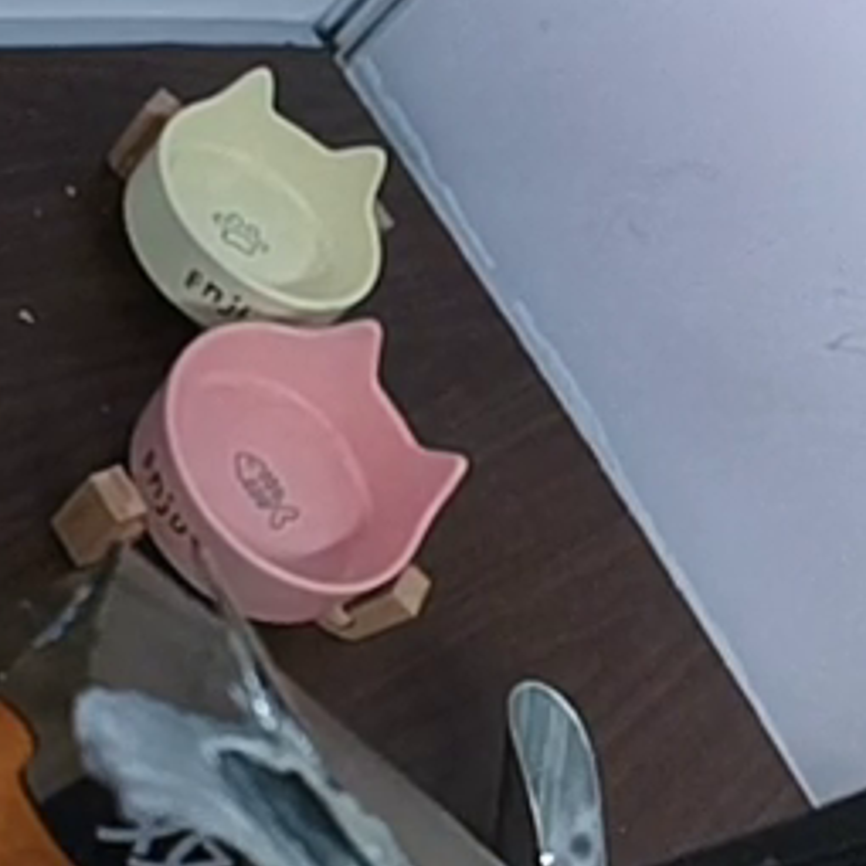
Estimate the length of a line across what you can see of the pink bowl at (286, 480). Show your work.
Real size: about 12.6 cm
Edges: (204, 334), (366, 590)
Apparent size = sqrt((366 - 204)^2 + (590 - 334)^2) = 303 px
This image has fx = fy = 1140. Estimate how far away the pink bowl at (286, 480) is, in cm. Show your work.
Distance = focal length * real size / apparent size = 1140 * 12.6 / 303 = 47.4 cm
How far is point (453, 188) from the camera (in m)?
0.79
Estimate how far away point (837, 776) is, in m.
0.75
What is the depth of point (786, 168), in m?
0.66
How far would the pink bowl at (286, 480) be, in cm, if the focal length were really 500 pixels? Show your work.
Distance = focal length * real size / apparent size = 500 * 12.6 / 303 = 20.8 cm
